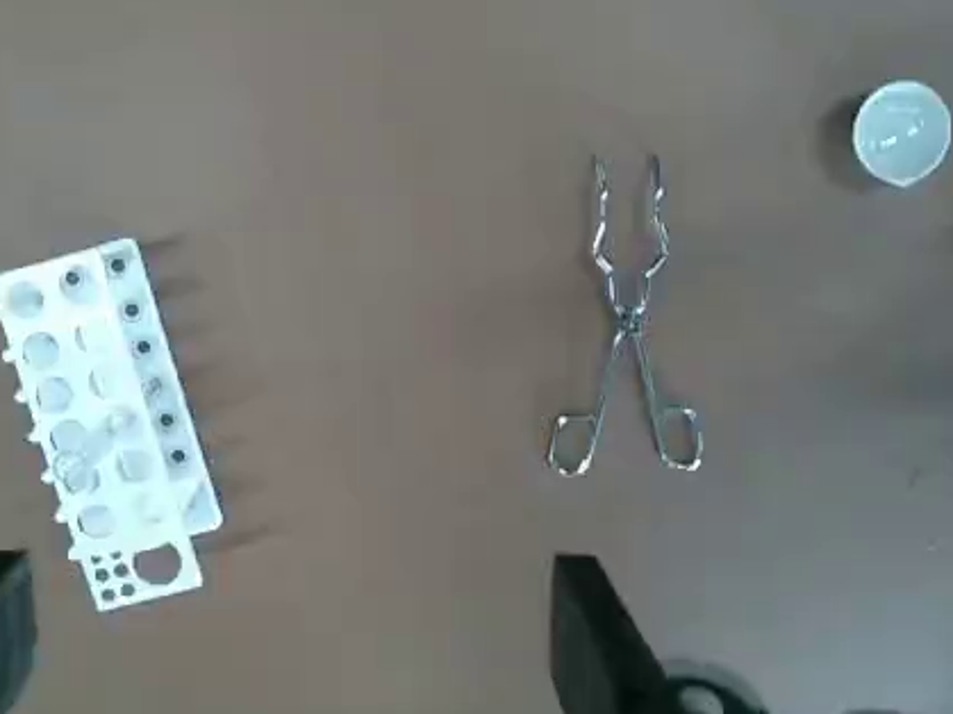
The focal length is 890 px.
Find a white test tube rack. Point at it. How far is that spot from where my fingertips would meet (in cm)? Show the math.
Where the fingertips would meet: pixel (298, 567), depth ≈ 15.6 cm
White test tube rack: pixel (98, 428), depth ≈ 54.2 cm
Ahead = object depth - fingertip depth = 54.2 - 15.6 = 38.6 cm
Right of the fingertips ≈ -14.3 cm
Down from the fingertips ≈ 4.0 cm
Total distance = √(ahead² + right² + down²) = √(38.6² + (-14.3)² + 4.0²) = 41.4 cm
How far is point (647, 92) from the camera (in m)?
0.60
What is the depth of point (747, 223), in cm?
61.7
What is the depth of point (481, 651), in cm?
66.2
